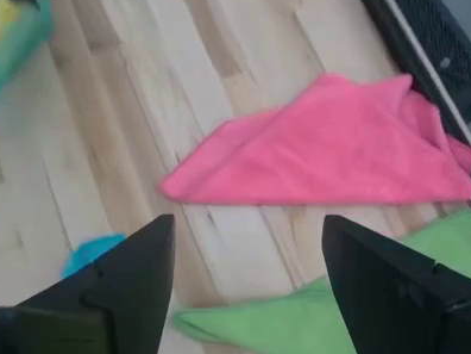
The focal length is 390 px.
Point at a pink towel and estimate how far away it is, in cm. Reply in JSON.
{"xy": [352, 147], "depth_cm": 45.0}
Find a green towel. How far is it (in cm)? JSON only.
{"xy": [289, 327], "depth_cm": 38.7}
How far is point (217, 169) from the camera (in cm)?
42.6
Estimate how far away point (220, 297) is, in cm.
40.1
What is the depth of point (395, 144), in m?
0.450
